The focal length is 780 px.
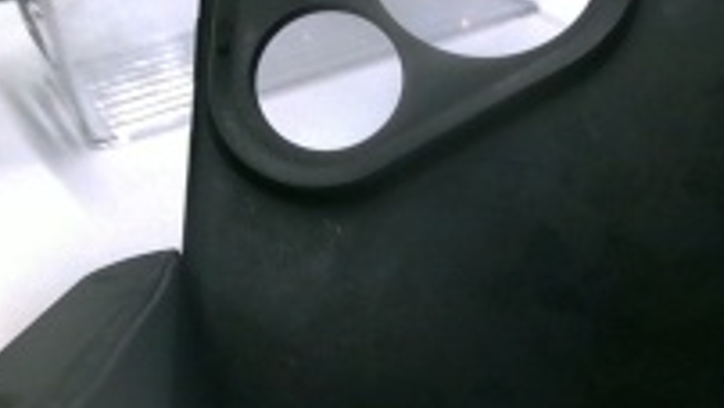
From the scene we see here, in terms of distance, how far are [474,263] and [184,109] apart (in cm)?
29.1

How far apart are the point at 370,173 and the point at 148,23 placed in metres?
0.268

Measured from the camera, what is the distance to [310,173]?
83 millimetres

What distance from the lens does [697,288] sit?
0.262ft

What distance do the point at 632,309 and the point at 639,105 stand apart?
22 millimetres

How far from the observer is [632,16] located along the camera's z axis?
8.5 cm

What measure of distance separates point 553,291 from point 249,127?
0.124 ft

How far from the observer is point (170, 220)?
0.296 meters

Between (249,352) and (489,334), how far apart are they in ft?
0.083

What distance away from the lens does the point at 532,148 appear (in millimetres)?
83

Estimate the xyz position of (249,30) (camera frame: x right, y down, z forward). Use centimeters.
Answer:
(-1.3, -2.0, 9.1)

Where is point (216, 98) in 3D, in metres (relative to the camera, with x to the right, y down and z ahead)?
(-0.016, -0.012, 0.089)

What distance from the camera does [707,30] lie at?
0.277ft

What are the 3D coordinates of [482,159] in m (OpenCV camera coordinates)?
(0.013, -0.005, 0.083)

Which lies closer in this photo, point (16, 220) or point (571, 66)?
point (571, 66)

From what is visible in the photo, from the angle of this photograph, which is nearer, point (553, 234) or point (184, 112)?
point (553, 234)

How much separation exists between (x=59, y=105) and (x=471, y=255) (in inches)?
13.42

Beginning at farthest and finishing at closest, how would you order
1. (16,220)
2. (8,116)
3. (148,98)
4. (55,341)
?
1. (8,116)
2. (148,98)
3. (16,220)
4. (55,341)

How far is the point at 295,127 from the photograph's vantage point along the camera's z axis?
0.346 metres

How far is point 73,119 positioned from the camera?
34.3cm

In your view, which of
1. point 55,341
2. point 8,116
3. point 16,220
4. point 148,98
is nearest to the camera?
point 55,341

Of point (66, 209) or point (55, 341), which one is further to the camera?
point (66, 209)

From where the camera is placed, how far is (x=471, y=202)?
0.082m
